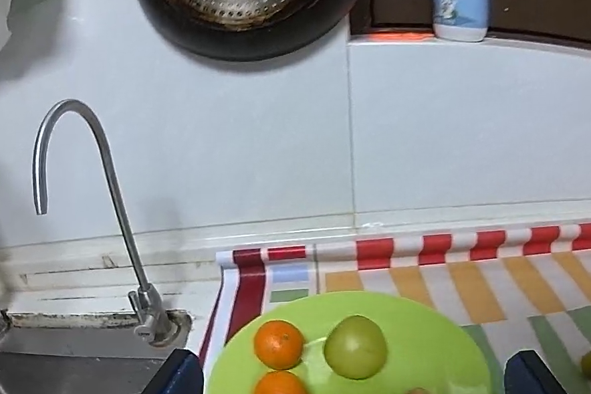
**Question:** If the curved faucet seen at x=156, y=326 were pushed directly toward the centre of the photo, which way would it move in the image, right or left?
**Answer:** right

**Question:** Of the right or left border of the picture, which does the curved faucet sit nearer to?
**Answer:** left

